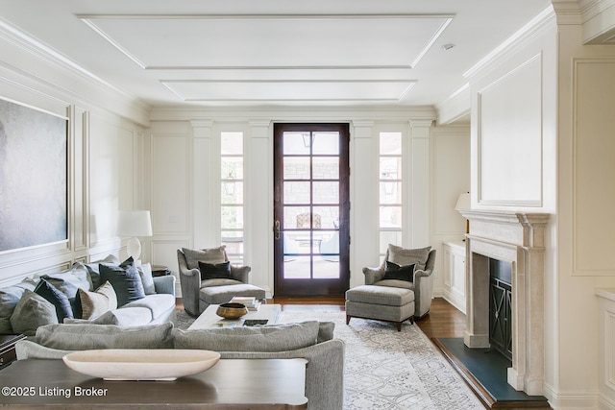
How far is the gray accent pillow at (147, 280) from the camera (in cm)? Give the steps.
Opposite edges: (143, 263), (149, 294)
Physical size ≈ 33.6 cm
Apparent size = √((149 - 143)² + (294 - 263)²) = 32 px
Focal length ≈ 440 px
Distance from the camera = focal length · physical size / apparent size = 440 · 33.6 / 32 = 462.0 cm
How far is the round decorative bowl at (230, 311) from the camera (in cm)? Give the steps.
Opposite edges: (216, 311), (247, 311)
Physical size ≈ 28.4 cm
Apparent size = 247 - 216 = 31 px
Distance from the camera = focal length · physical size / apparent size = 440 · 28.4 / 31 = 403.1 cm
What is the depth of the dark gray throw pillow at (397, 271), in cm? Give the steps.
Opposite edges: (384, 270), (414, 273)
Physical size ≈ 36.2 cm
Apparent size = √((414 - 384)² + (273 - 270)²) = 30 px
Distance from the camera = focal length · physical size / apparent size = 440 · 36.2 / 30 = 530.9 cm
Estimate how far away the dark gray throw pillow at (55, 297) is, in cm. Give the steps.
Opposite edges: (41, 278), (72, 318)
Physical size ≈ 36.4 cm
Apparent size = √((72 - 41)² + (318 - 278)²) = 51 px
Distance from the camera = focal length · physical size / apparent size = 440 · 36.4 / 51 = 314.0 cm
